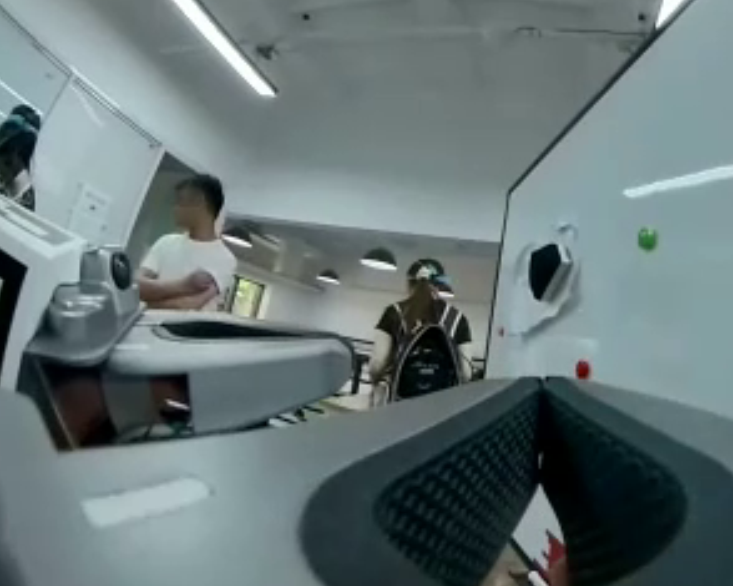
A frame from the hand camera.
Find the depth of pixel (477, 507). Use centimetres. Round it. About 8 cm.
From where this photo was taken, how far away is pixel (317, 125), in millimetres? About 4396 mm.
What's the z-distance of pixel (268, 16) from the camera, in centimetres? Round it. About 315 cm.
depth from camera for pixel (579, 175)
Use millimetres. About 605 mm.
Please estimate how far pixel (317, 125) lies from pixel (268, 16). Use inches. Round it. About 56 in.
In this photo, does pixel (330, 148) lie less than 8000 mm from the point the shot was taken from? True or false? True.
